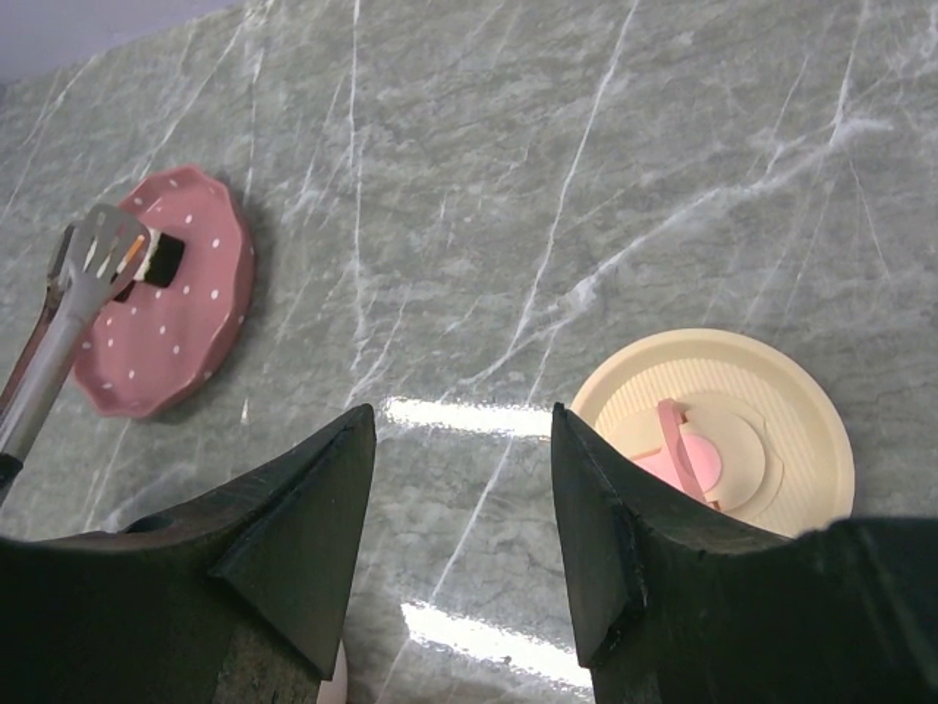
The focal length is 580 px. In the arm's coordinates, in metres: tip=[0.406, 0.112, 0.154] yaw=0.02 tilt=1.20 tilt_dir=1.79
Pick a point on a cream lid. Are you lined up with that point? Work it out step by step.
Cream lid: at (720, 431)
Where the gripper would land if lowered straight down: (612, 461)
Offset right in the picture ≈ 0.050 m
Offset up in the picture ≈ 0.008 m
Picture right, in the arm's axes = (cos(yaw), sin(yaw)) = (cos(0.02), sin(0.02)) = (1.000, 0.020)
Picture up, in the arm's axes = (-sin(yaw), cos(yaw)) = (-0.020, 1.000)
Move = offset right × picture right + offset up × picture up = 0.050 × (1.000, 0.020) + 0.008 × (-0.020, 1.000) = (0.050, 0.009) m
Goal = tip + move = (0.406, 0.112) + (0.050, 0.009) = (0.456, 0.121) m
Distance to move = √(0.050² + 0.009²) = 0.051 m
Lined up (within 0.02 m)? 0.051 ≥ 0.02, so no
